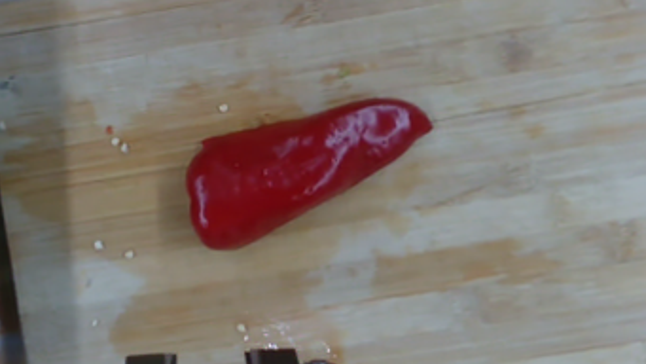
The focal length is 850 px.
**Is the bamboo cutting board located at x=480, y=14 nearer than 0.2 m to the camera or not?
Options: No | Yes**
No

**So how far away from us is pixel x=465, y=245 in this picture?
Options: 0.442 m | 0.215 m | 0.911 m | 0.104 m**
0.442 m

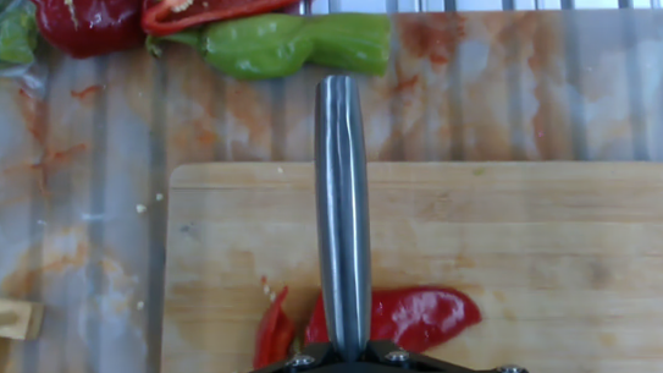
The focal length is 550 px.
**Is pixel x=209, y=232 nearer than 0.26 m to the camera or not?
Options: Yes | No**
No

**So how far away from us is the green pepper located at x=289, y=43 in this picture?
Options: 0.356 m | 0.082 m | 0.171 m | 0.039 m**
0.356 m

